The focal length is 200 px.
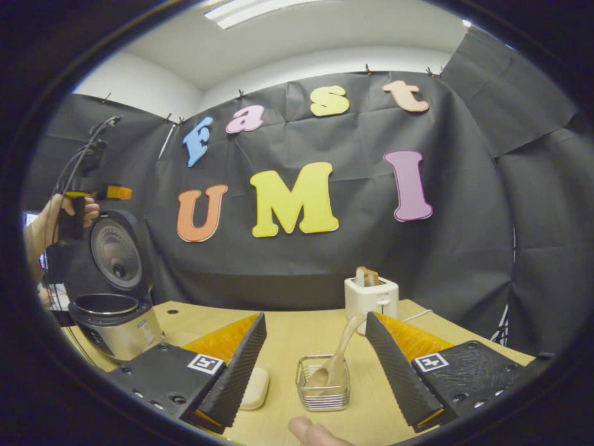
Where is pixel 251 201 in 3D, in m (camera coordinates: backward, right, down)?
(-0.855, -0.203, -0.110)

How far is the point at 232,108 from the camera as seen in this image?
3.399ft

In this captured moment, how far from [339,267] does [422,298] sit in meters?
0.383

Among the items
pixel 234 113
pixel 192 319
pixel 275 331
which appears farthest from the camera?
pixel 234 113

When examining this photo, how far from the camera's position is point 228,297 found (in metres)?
0.811

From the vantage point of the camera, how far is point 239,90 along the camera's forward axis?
1037 mm

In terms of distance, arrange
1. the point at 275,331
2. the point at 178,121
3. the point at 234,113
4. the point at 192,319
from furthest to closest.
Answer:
the point at 178,121
the point at 234,113
the point at 192,319
the point at 275,331

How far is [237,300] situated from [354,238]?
1.943 ft

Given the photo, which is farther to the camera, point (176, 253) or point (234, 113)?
point (234, 113)

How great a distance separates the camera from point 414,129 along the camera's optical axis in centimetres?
64.6

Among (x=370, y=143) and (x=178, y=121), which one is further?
(x=178, y=121)

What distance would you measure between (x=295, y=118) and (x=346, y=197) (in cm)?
54.5

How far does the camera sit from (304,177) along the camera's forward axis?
0.794 metres

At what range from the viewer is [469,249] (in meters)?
0.528

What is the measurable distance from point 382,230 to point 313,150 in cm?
48.2

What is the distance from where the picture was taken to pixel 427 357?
0.055 metres

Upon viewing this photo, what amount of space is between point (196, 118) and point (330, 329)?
5.329 ft

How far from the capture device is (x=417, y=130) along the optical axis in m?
0.638

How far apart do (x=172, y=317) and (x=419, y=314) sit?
95.9 centimetres

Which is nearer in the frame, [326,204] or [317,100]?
[326,204]

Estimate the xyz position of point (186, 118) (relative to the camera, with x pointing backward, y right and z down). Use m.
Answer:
(-1.244, -0.959, -0.992)

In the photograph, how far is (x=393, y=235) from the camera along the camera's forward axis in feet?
2.160

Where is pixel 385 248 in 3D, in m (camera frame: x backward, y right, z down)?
(-0.667, 0.322, 0.104)
